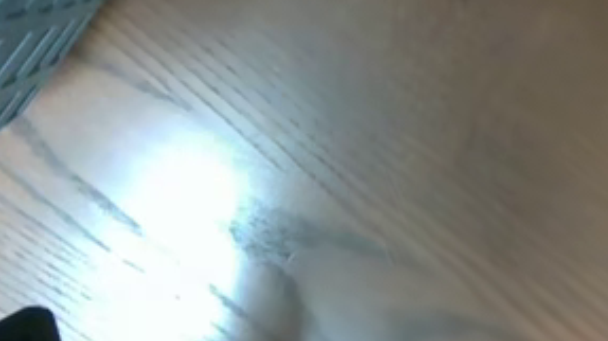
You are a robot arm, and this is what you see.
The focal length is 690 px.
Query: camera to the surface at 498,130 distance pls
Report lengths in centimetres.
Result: Looks like 35 cm.
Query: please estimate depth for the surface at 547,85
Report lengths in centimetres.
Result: 34 cm.
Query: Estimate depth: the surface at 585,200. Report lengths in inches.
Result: It's roughly 14 in from the lens.
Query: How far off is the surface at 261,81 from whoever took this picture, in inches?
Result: Its depth is about 14 in.
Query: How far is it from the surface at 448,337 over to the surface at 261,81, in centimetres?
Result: Straight line: 17 cm.
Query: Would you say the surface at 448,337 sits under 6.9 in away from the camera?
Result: no
